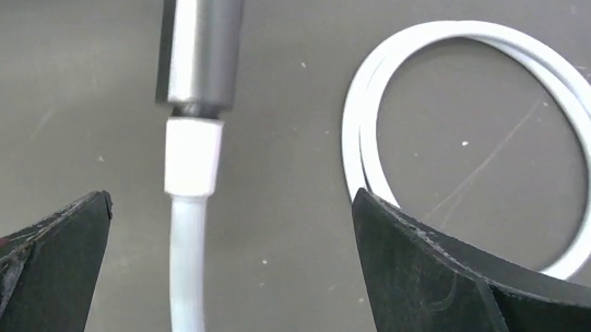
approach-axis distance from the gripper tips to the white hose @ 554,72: 226 millimetres
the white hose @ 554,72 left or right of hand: right
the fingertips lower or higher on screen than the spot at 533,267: higher
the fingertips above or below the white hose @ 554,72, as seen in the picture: below
